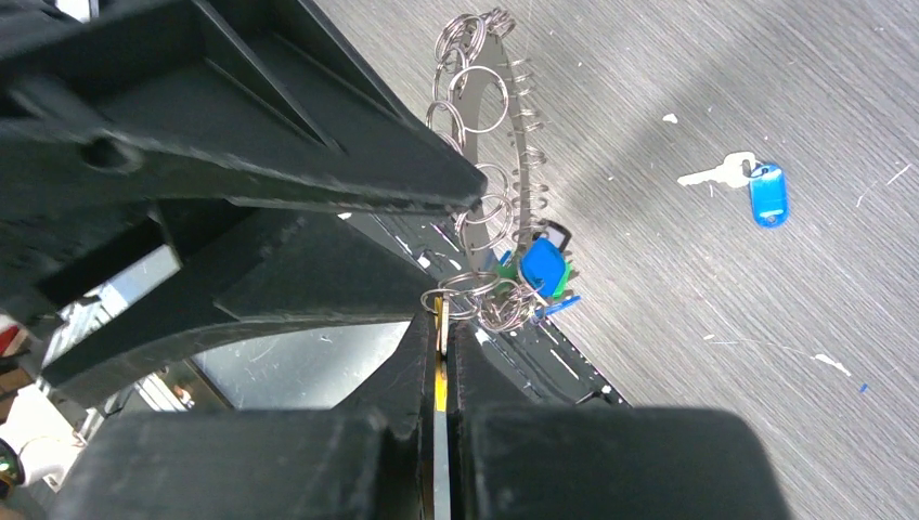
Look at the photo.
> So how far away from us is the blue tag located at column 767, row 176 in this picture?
The camera sees the blue tag located at column 767, row 176 at a depth of 13.6 in.
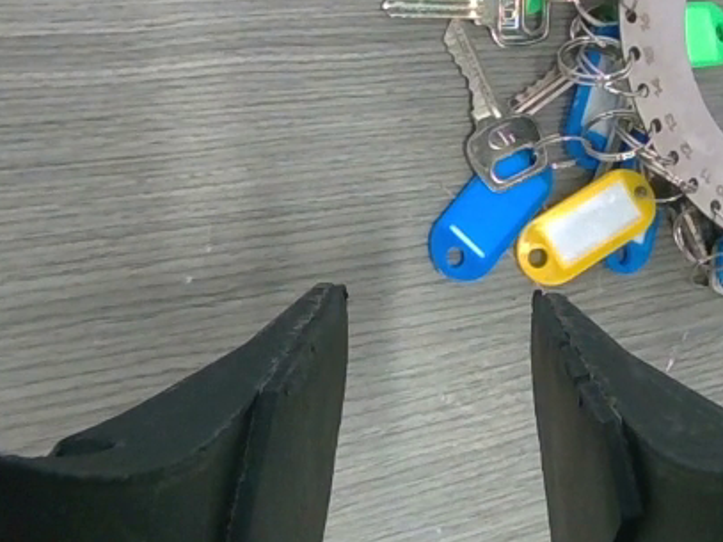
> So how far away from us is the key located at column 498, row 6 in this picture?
The camera sees the key located at column 498, row 6 at a depth of 9.2 in.
